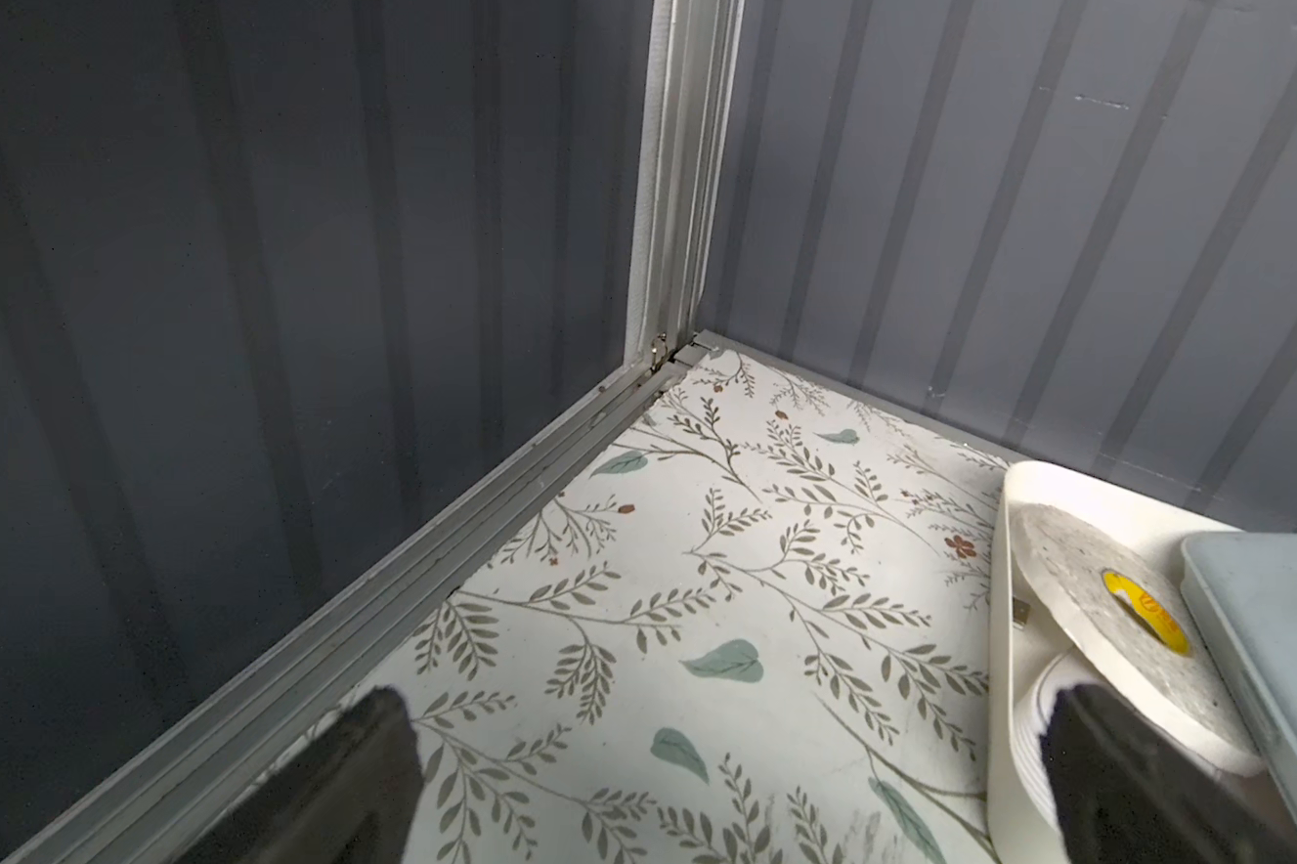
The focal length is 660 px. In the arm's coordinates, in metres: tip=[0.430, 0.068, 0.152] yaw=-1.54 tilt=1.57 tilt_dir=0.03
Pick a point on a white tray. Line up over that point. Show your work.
White tray: at (1003, 574)
Spot straight below the gripper: below the picture
Error right in the picture: about 0.131 m
Error up in the picture: about 0.143 m
Picture right, in the arm's axes = (cos(yaw), sin(yaw)) = (cos(-1.54), sin(-1.54)) = (0.031, -1.000)
Picture up, in the arm's axes = (-sin(yaw), cos(yaw)) = (1.000, 0.031)
Move = error right * picture right + error up * picture up = 0.131 * (0.031, -1.000) + 0.143 * (1.000, 0.031) = (0.147, -0.127) m
New position = tip + move = (0.430, 0.068) + (0.147, -0.127) = (0.577, -0.059) m
Distance to move = sqrt(0.147^2 + (-0.127)^2) = 0.194 m
Lined up before the move (within 0.02 m)? 0.194 >= 0.02, so no
